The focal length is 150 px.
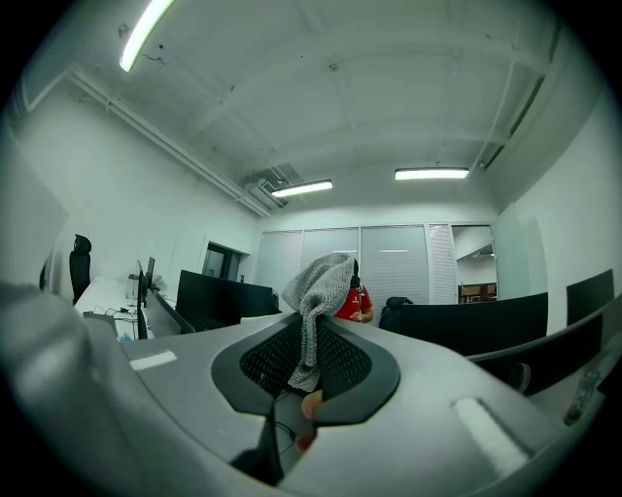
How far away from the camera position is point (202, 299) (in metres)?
0.683

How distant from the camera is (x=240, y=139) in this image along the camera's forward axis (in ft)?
7.332

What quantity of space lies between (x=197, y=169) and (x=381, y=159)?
3.424 m

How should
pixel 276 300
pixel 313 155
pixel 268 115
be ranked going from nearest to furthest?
pixel 276 300
pixel 268 115
pixel 313 155

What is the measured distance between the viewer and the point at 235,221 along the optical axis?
10.440ft

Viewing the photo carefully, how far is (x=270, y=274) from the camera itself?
316.8 cm

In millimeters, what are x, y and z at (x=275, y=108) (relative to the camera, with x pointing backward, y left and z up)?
(-1729, 531, 2045)

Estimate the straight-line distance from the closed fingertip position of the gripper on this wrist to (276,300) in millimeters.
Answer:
1180

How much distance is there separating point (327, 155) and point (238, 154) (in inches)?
71.76

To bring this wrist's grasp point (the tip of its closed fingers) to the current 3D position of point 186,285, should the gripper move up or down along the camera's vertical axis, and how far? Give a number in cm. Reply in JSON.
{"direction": "down", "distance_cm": 20.8}

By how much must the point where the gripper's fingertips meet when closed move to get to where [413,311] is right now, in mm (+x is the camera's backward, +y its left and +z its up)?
(-271, -327, -160)

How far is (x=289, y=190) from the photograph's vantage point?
102.16 inches

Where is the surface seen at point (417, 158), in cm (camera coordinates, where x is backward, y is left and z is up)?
(-228.8, -211.2, 166.7)

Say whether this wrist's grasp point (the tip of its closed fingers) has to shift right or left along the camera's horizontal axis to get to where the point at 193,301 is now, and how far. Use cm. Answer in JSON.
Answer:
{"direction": "left", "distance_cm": 66.6}

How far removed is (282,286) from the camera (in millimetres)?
2962

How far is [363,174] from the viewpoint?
9.690ft

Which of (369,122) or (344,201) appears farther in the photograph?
(344,201)

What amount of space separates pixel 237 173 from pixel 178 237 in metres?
1.924

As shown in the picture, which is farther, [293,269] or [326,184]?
[293,269]

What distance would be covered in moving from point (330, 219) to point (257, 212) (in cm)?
181.1

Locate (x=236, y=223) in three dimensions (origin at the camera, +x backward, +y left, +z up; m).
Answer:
(-3.208, 1.728, 0.447)

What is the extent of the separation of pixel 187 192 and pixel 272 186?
1.696 m

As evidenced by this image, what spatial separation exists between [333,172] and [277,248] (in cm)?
217.7

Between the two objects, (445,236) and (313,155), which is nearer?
(445,236)

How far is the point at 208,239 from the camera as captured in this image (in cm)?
256.1

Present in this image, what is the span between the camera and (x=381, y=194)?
2698 millimetres

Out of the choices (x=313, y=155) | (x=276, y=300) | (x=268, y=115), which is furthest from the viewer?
(x=313, y=155)
